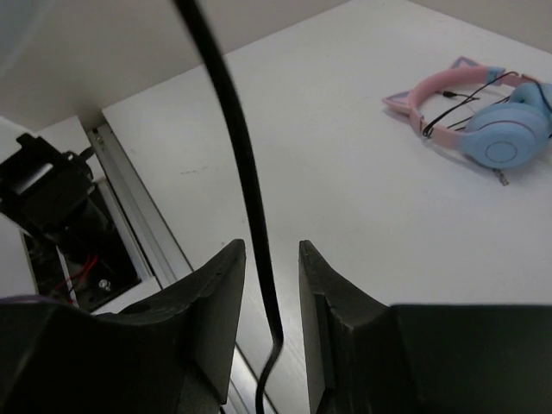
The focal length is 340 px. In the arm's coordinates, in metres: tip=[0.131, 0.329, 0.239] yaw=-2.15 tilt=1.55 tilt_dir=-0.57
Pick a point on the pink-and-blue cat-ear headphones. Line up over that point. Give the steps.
Pink-and-blue cat-ear headphones: at (504, 134)
Going straight down, the gripper lands at: (309, 371)
Error right in the image ≈ 0.242 m
Error up in the image ≈ 0.233 m
Image right, in the arm's axes = (cos(yaw), sin(yaw)) = (cos(-2.15), sin(-2.15)) = (-0.547, -0.837)
Image up, in the arm's axes = (-sin(yaw), cos(yaw)) = (0.837, -0.547)
Move = error right · image right + error up · image up = 0.242 · (-0.547, -0.837) + 0.233 · (0.837, -0.547) = (0.063, -0.330) m
Target = tip + move = (0.131, 0.329) + (0.063, -0.330) = (0.194, -0.001) m
Distance to move = √(0.063² + (-0.330)²) = 0.336 m
Lined up to begin with (within 0.02 m)? 0.336 ≥ 0.02, so no
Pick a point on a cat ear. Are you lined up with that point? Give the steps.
Cat ear: at (398, 101)
Going straight down, the gripper lands at: (309, 371)
Error right in the image ≈ 0.151 m
Error up in the image ≈ 0.366 m
Image right, in the arm's axes = (cos(yaw), sin(yaw)) = (cos(-2.15), sin(-2.15)) = (-0.547, -0.837)
Image up, in the arm's axes = (-sin(yaw), cos(yaw)) = (0.837, -0.547)
Move = error right · image right + error up · image up = 0.151 · (-0.547, -0.837) + 0.366 · (0.837, -0.547) = (0.224, -0.327) m
Target = tip + move = (0.131, 0.329) + (0.224, -0.327) = (0.355, 0.002) m
Distance to move = √(0.224² + (-0.327)²) = 0.396 m
Lined up (within 0.02 m)? 0.396 ≥ 0.02, so no
